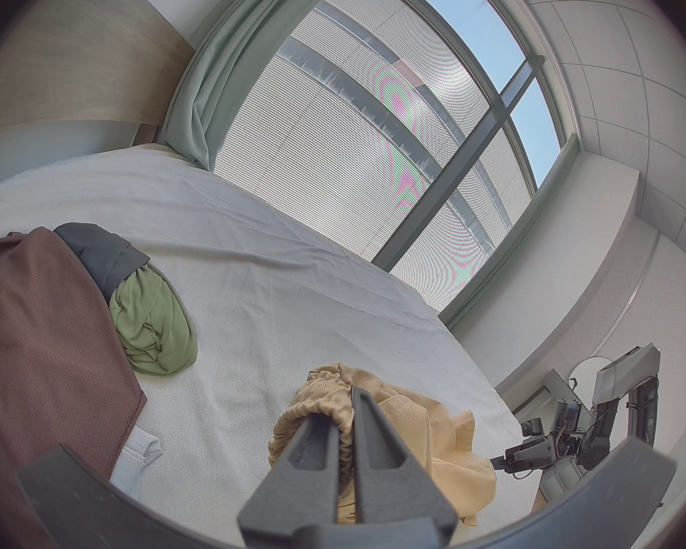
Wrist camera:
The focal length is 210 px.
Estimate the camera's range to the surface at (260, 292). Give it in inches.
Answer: 16 in
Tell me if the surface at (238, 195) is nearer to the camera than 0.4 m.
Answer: nope
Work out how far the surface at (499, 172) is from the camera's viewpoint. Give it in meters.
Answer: 1.38 m
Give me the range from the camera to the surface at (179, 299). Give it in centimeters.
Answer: 23 cm
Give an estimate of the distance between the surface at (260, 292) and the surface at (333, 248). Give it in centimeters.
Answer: 72 cm
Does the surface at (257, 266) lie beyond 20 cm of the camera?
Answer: yep
